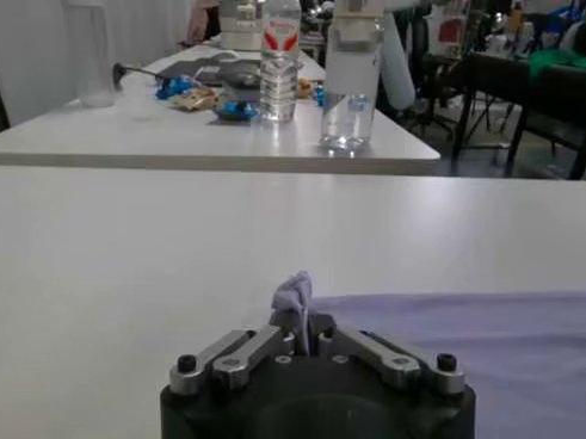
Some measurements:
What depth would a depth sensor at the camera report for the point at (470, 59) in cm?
about 247.4 cm
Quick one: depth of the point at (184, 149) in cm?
about 50.6 cm
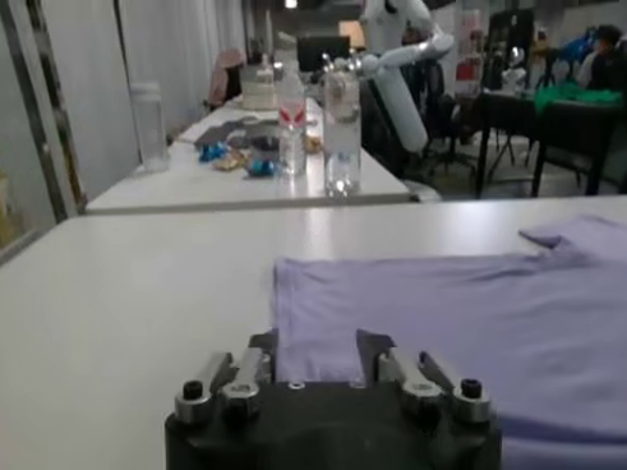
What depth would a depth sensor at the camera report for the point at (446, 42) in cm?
about 194.6 cm
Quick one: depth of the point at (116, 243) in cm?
about 60.5 cm
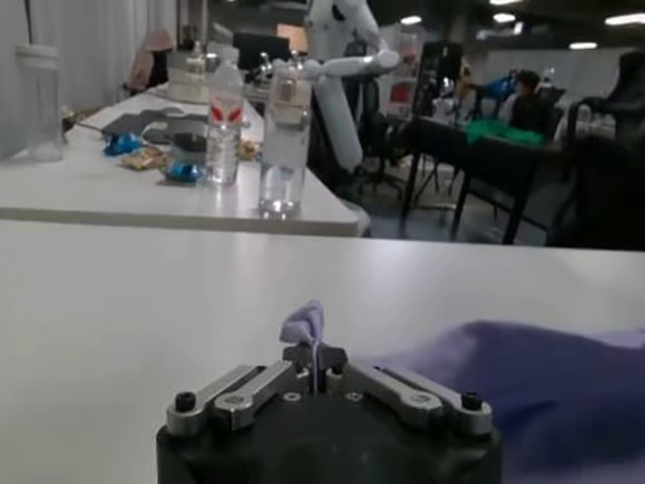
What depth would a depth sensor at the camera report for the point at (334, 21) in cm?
about 195.3 cm
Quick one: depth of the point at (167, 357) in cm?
about 32.8 cm
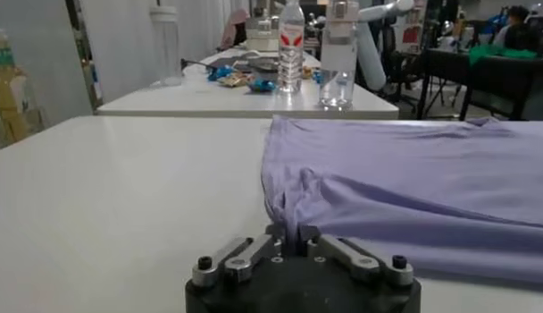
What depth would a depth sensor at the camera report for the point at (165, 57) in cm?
about 81.2 cm
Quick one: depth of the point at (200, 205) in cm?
about 28.0 cm
